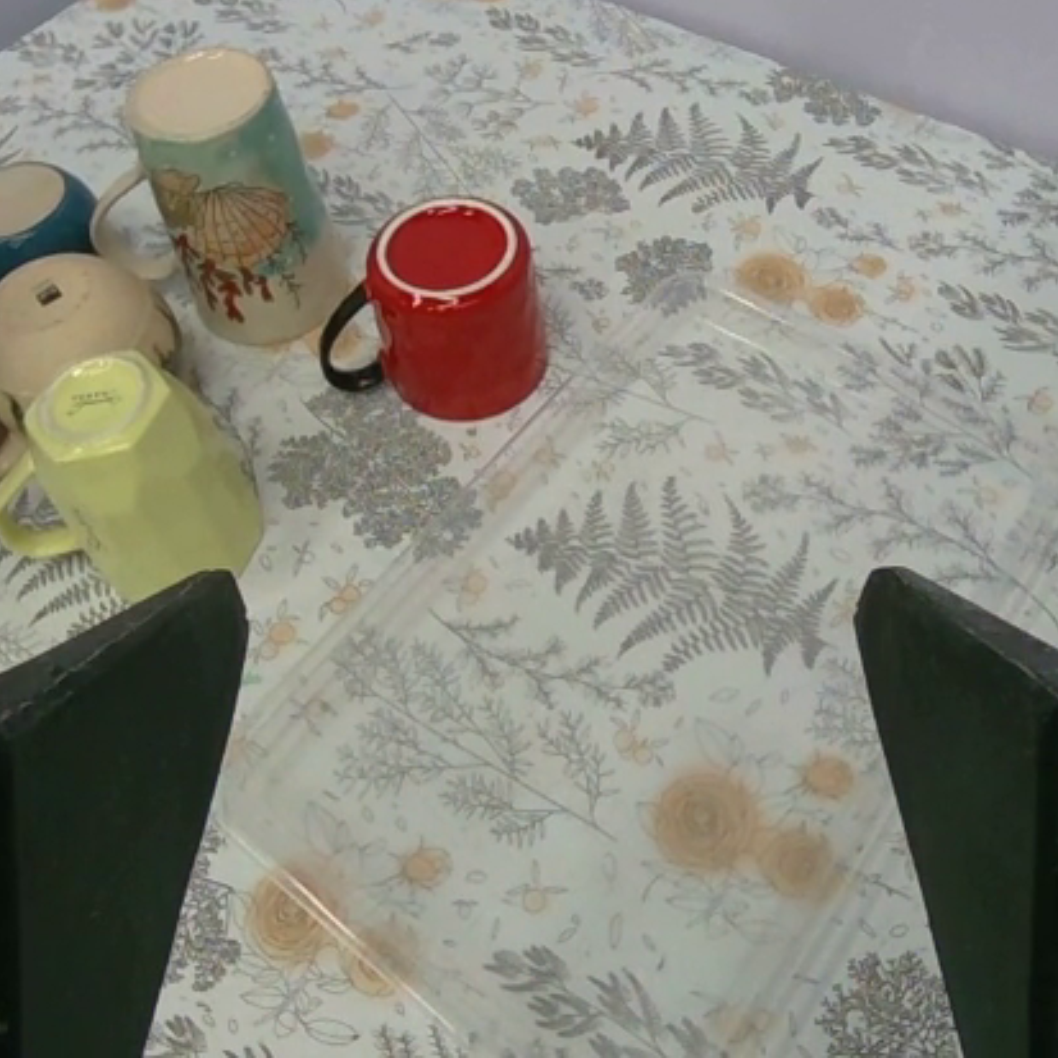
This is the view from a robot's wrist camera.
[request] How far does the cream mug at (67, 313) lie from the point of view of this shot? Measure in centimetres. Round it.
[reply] 53 centimetres
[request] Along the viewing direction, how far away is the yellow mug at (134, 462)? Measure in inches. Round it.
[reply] 18 inches
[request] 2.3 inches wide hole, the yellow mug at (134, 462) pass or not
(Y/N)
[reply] N
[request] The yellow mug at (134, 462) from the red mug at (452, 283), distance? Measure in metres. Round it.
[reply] 0.17 metres
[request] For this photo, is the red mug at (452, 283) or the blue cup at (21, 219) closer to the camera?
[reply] the red mug
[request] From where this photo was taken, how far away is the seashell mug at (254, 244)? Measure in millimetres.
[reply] 579 millimetres
